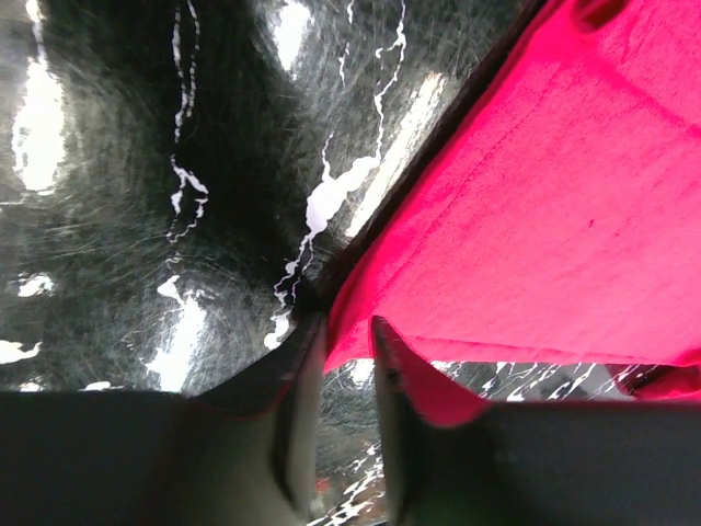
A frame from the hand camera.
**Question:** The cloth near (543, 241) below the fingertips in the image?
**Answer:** no

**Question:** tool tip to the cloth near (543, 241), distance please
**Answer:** 9cm

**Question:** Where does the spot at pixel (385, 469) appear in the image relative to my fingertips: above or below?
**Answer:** below

